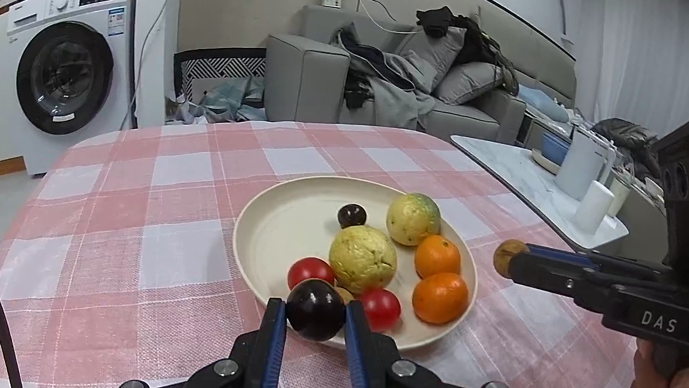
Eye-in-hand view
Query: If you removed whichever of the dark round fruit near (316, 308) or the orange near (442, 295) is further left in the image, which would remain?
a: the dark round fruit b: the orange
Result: b: the orange
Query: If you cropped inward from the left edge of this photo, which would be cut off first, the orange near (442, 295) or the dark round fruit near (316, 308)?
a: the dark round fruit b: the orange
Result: a: the dark round fruit
